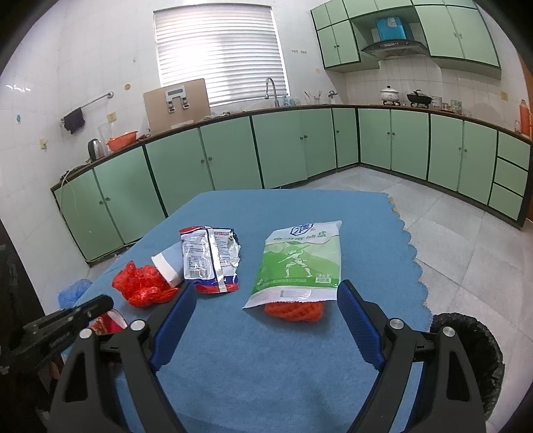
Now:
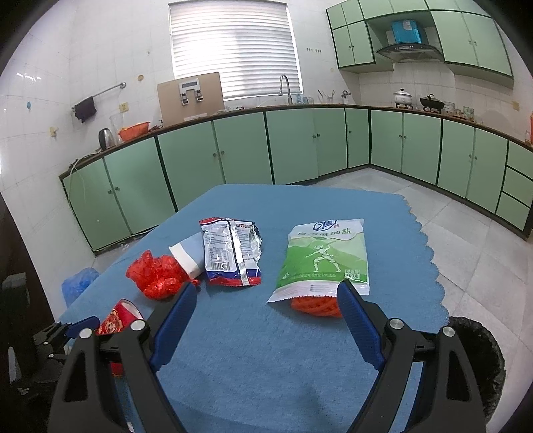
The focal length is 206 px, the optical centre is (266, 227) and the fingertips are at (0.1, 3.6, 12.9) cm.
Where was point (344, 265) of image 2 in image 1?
[315, 269]
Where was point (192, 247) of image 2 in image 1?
[172, 257]
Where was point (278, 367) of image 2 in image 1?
[253, 371]
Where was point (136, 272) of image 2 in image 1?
[120, 282]
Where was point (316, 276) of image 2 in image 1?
[287, 282]
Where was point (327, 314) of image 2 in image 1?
[300, 319]
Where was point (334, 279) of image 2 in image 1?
[305, 284]
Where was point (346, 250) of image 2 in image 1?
[320, 254]
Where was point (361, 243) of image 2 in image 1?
[335, 246]
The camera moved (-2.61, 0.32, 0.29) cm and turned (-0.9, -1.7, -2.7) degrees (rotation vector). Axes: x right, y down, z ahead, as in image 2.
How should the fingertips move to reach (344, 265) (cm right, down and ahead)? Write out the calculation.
Same point in image 1: (315, 269)
Lens distortion: too large to triangulate
Estimated depth ≈ 20.1 cm
Right of the camera ≈ 8.1 cm
Down from the camera ≈ 3.9 cm
Offset = (right, down, depth) - fingertips = (8.1, 3.9, 20.1) - (0.1, 3.6, 12.9) = (8.0, 0.3, 7.2) cm
Between the fingers? no
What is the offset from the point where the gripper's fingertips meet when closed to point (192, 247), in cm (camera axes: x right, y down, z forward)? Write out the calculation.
Same point in image 1: (172, 257)
Lens distortion: too large to triangulate
Estimated depth ≈ 28.4 cm
Right of the camera ≈ -10.8 cm
Down from the camera ≈ 3.0 cm
Offset = (right, down, depth) - fingertips = (-10.8, 3.0, 28.4) - (0.1, 3.6, 12.9) = (-10.9, -0.6, 15.5) cm
Between the fingers? no
